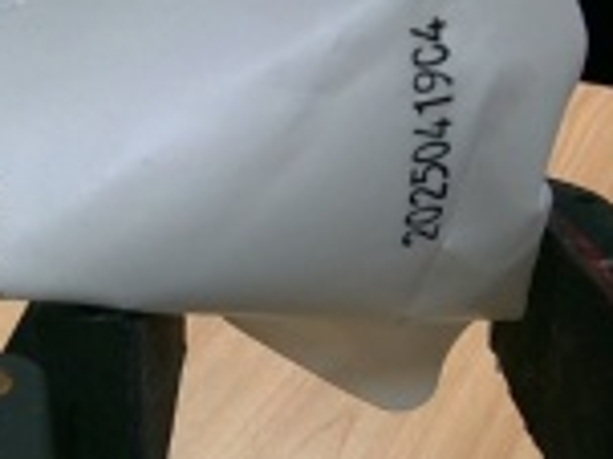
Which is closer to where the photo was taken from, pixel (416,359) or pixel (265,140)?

pixel (265,140)

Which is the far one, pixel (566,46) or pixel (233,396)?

pixel (233,396)

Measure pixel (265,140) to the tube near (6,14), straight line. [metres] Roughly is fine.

0.02 m

